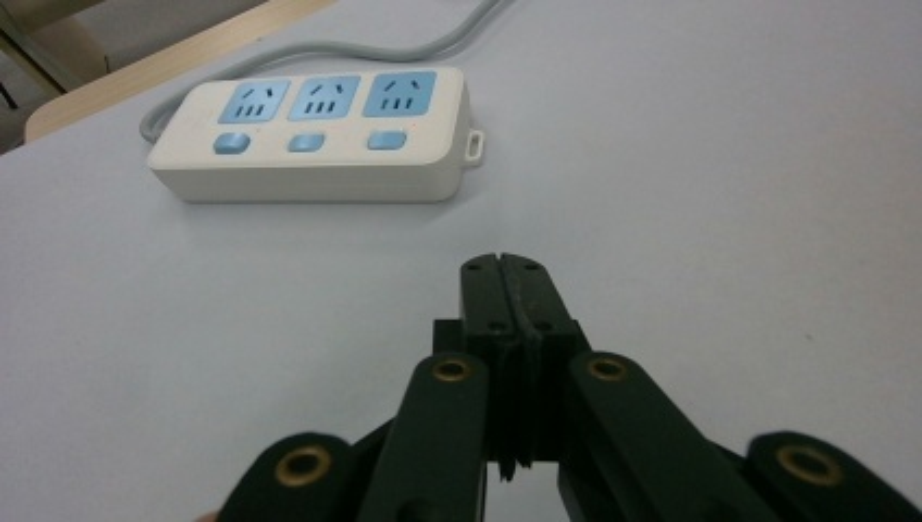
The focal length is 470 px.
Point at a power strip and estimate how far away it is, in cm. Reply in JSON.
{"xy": [351, 135], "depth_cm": 23.0}
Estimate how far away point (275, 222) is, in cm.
24.7
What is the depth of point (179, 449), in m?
0.19
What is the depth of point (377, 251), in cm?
22.6
